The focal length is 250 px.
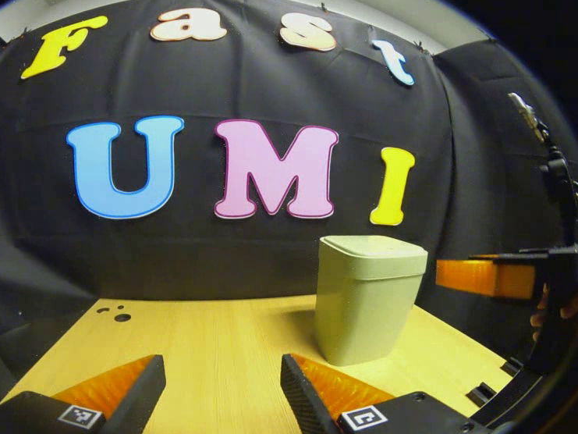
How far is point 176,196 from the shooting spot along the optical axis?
625 millimetres

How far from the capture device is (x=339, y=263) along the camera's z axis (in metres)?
0.457

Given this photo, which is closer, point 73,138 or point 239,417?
point 239,417

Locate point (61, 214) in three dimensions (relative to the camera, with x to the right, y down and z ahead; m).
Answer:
(-0.645, -0.036, 0.501)

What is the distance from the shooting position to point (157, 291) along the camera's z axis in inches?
26.58

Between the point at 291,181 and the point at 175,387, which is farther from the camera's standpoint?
the point at 291,181

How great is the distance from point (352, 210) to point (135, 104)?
73.3cm

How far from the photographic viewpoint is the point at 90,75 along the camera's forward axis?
1.496 ft

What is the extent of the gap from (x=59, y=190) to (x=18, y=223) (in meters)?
0.220

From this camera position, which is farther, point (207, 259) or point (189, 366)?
point (207, 259)

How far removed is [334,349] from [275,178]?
51.4cm

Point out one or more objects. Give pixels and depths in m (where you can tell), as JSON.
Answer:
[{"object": "black bracket", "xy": [479, 393]}, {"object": "pale green garbage bin", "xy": [368, 297], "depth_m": 0.419}, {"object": "wooden table", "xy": [202, 382], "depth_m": 0.364}]

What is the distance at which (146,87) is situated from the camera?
0.532 metres

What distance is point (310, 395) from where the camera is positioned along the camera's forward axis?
0.090 meters

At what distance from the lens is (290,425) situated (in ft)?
0.897

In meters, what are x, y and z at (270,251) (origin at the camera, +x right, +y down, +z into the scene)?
(-0.055, 0.119, 0.750)

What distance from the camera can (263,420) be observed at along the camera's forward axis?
28.1cm

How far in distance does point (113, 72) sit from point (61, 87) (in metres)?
0.187
